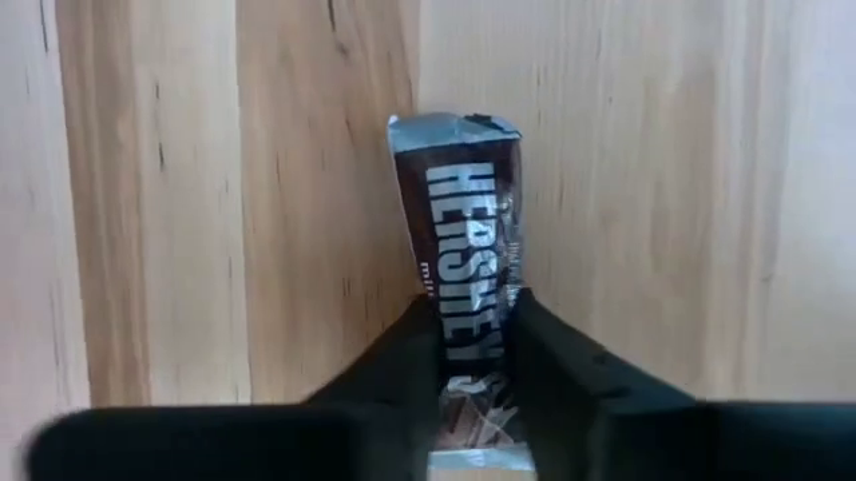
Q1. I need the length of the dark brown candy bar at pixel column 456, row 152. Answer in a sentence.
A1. The physical length of the dark brown candy bar at pixel column 456, row 152 comes to roughly 0.05 m.

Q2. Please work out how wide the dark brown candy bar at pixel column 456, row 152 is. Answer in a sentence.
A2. The width of the dark brown candy bar at pixel column 456, row 152 is 0.02 m.

